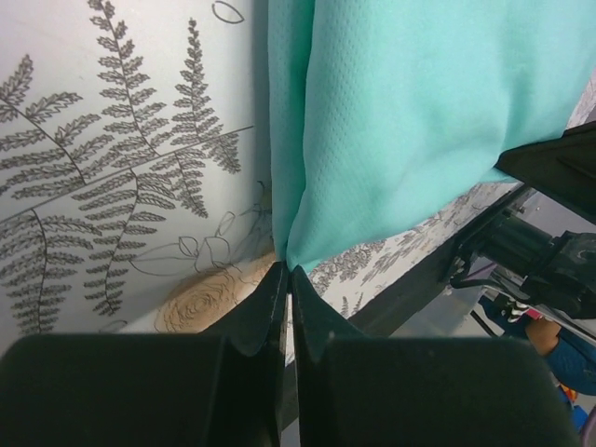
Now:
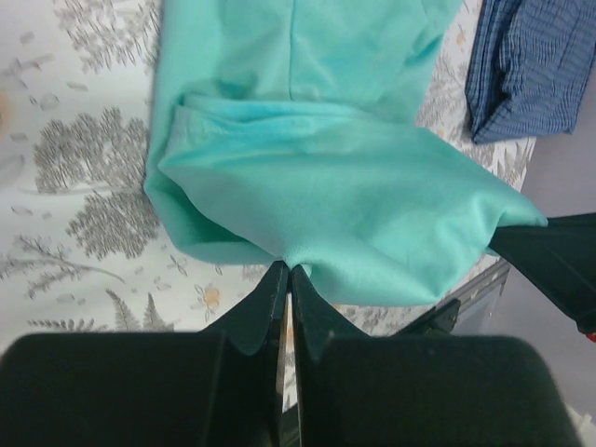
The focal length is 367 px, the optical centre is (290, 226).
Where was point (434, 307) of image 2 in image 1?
[508, 191]
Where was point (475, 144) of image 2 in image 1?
out of view
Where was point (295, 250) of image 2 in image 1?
moved
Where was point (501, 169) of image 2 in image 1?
out of view
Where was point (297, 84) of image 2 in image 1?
out of view
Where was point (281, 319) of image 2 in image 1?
on the gripper
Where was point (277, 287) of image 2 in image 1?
on the gripper
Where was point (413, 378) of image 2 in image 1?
on the gripper
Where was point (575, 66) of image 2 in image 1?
out of view
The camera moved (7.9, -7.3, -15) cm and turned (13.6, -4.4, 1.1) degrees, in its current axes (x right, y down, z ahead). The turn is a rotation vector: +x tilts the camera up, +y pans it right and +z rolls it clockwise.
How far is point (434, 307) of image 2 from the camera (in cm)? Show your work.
Match in image 1: (508, 191)
Lens distortion: small
With the camera's turn undone = (508, 191) rotated by (-13.6, 4.4, -1.1) degrees = (549, 274)
Parallax in x = 549 − 434 = 115 px
Pixels from centre = 549 − 290 = 259 px
Depth = (focal length × move right − pixels from centre × move ahead) ÷ parallax = (367 × 7.9 − 259 × (-15)) ÷ 115 = (2899.3 − (-3885)) ÷ 115 = 6784.3 ÷ 115 = 59.0 cm
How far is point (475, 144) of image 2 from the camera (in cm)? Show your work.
Match in image 1: out of view, so can't triangulate
Depth by eye ≈ 46.1 cm
